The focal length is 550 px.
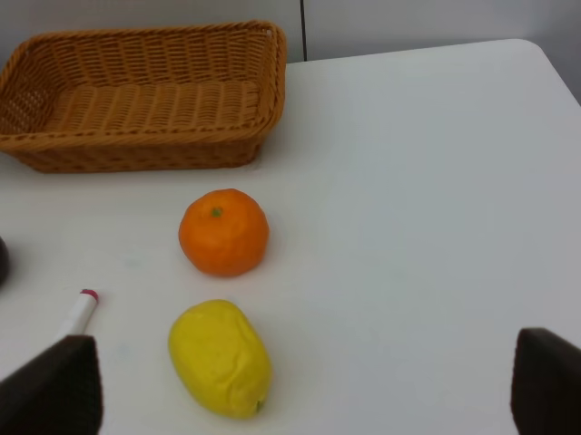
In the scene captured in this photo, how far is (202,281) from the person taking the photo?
45.3cm

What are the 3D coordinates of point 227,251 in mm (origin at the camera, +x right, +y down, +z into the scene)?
(-47, 23, 417)

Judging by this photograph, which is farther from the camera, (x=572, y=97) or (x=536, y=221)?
(x=572, y=97)

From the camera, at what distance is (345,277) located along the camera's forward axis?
1.456ft

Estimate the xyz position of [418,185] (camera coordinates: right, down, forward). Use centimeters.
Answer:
(12.1, -3.4, 50.9)

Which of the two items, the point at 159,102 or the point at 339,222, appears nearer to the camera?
the point at 339,222

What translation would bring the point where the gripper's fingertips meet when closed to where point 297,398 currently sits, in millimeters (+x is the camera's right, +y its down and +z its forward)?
(2, 91, 258)

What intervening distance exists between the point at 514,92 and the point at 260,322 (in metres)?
0.381

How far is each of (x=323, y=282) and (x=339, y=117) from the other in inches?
8.65

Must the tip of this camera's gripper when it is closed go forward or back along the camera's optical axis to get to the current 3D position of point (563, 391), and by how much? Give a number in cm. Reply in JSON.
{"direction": "back", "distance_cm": 2.0}

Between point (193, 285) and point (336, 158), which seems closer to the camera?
point (193, 285)

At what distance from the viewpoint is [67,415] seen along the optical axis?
0.103 metres

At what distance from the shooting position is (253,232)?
0.426 m

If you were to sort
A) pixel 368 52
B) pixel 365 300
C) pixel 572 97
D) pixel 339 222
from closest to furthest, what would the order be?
1. pixel 365 300
2. pixel 339 222
3. pixel 572 97
4. pixel 368 52

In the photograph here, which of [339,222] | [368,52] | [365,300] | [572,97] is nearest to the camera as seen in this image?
[365,300]

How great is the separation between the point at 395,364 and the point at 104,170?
0.338m

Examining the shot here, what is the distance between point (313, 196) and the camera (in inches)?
20.09

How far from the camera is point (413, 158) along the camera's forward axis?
0.535 metres

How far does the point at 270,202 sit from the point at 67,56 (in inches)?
12.11

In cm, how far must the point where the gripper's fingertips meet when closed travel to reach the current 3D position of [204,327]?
25.0

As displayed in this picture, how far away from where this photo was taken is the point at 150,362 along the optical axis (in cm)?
40.5

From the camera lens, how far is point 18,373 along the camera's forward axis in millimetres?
98

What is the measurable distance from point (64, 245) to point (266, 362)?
0.787 feet

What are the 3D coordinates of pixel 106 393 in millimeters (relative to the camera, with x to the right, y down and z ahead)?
(-129, 122, 392)

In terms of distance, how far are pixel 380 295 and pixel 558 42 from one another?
0.447 metres

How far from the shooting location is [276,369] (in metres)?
0.394

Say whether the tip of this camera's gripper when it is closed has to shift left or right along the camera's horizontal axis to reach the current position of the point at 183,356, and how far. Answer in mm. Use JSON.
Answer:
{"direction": "left", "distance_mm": 71}
